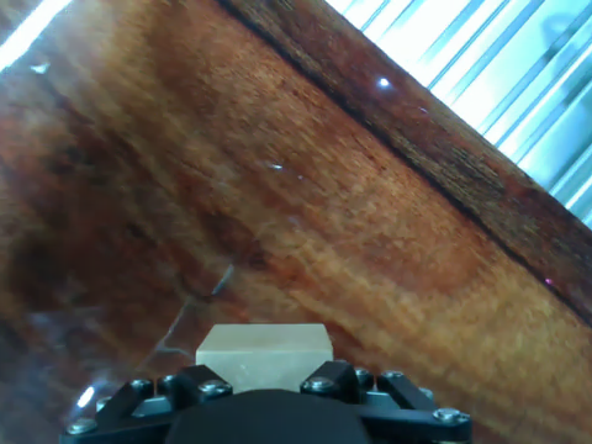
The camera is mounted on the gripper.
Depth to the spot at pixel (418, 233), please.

51.1 centimeters

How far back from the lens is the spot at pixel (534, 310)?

51.6 centimeters

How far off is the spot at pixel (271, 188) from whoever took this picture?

50.6 centimeters

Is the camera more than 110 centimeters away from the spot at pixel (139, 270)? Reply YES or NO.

NO

